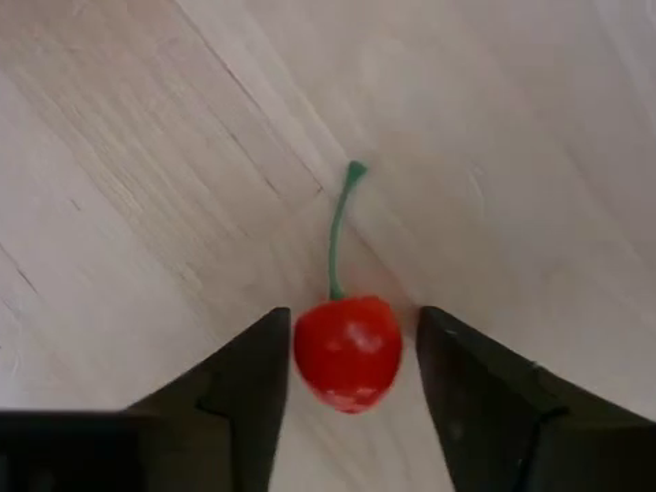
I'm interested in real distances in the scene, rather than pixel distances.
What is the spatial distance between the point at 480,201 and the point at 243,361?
5.5 centimetres

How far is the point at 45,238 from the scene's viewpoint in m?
0.109

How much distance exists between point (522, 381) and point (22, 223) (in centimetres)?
11.8

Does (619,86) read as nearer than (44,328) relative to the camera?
Yes

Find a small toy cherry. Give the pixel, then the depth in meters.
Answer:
(346, 351), 0.083 meters

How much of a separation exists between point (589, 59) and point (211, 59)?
73 mm

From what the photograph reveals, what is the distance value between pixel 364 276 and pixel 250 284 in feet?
0.086

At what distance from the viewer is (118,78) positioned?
97 millimetres

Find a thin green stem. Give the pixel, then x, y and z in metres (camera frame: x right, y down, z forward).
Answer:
(336, 223), at (0.002, -0.005, 0.094)

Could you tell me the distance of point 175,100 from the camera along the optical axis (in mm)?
96

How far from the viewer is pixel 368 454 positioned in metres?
0.105

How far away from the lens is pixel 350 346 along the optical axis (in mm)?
83

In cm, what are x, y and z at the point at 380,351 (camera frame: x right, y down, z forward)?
(1.0, 2.0, 8.4)

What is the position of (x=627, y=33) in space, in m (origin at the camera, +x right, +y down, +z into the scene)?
(0.053, -0.038, 0.080)

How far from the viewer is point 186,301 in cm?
10.6

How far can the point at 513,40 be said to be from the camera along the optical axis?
0.083m

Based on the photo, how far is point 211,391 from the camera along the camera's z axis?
6.4 centimetres

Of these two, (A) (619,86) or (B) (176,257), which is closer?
(A) (619,86)
